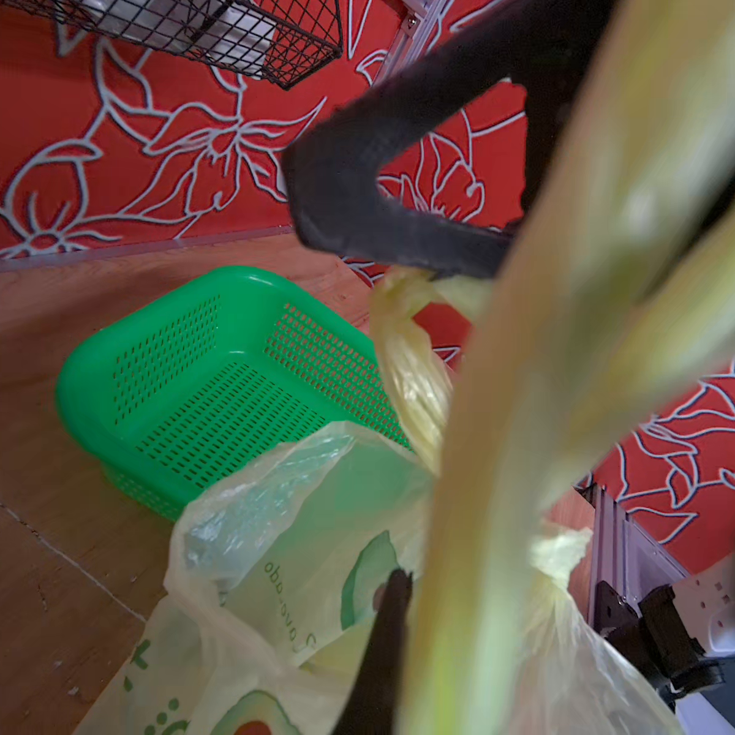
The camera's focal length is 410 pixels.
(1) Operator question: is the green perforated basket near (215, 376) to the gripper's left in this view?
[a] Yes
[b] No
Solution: [a] Yes
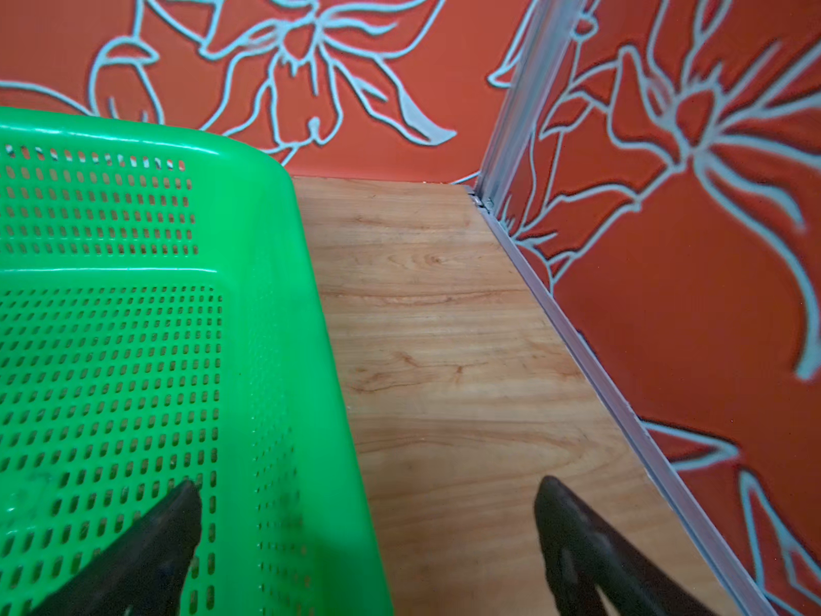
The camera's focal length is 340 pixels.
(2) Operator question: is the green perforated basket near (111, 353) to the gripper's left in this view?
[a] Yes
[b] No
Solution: [a] Yes
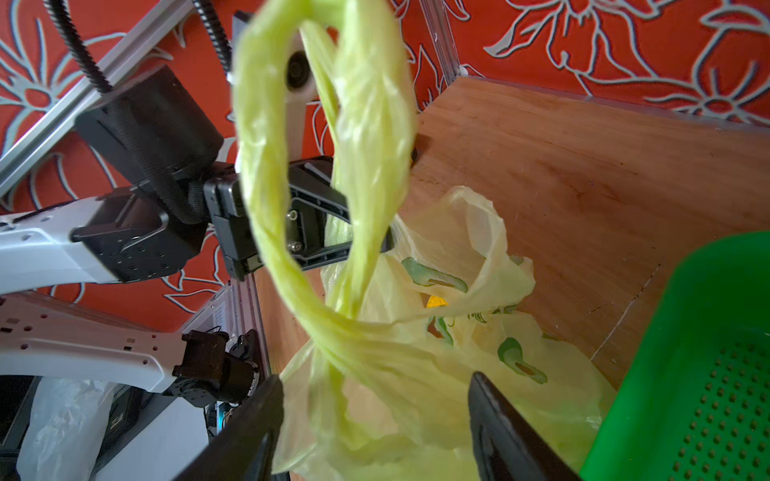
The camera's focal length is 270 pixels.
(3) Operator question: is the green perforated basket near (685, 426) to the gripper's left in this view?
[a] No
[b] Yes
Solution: [a] No
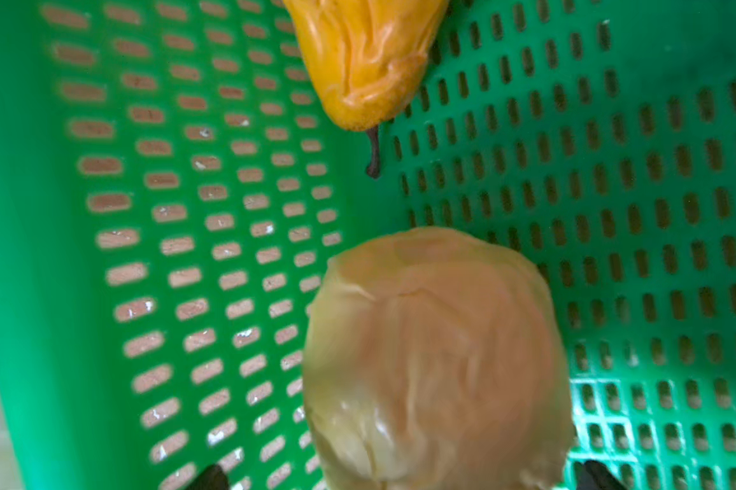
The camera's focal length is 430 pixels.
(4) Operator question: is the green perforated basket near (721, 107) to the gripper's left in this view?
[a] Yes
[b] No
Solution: [b] No
